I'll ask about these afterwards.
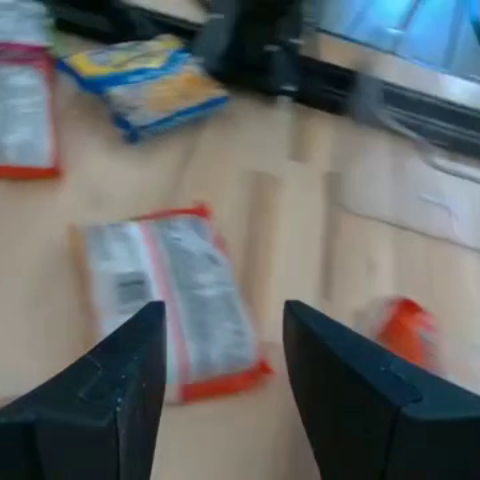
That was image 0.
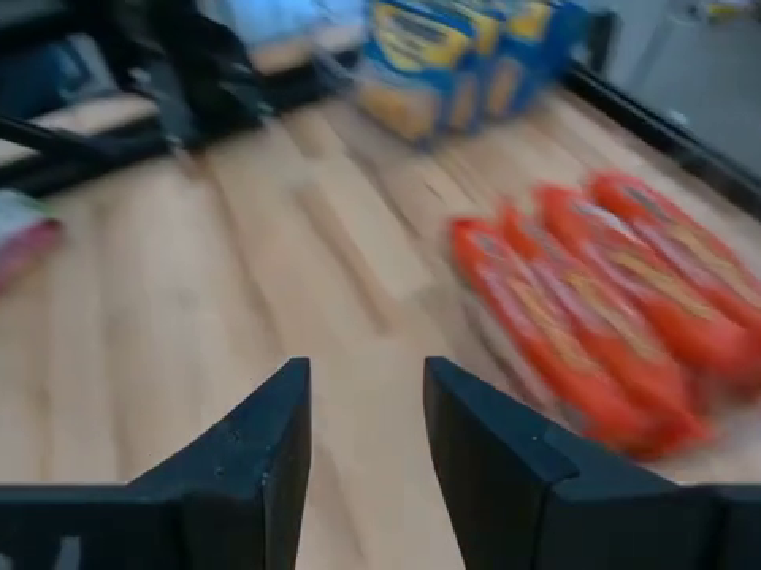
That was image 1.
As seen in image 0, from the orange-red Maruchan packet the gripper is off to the right.
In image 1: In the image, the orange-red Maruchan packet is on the right.
